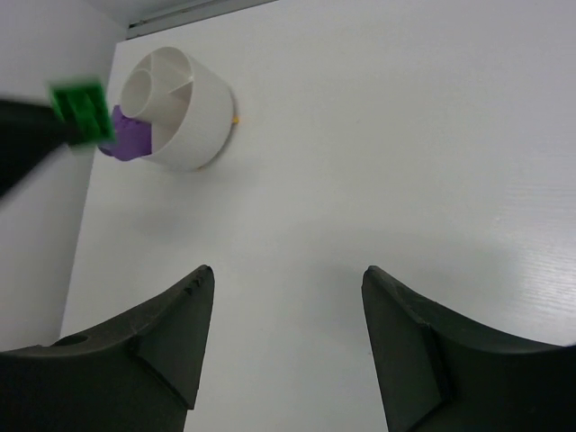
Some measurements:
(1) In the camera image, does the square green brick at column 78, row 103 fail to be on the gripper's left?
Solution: No.
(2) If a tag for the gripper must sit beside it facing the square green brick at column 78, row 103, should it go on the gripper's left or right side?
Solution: Left.
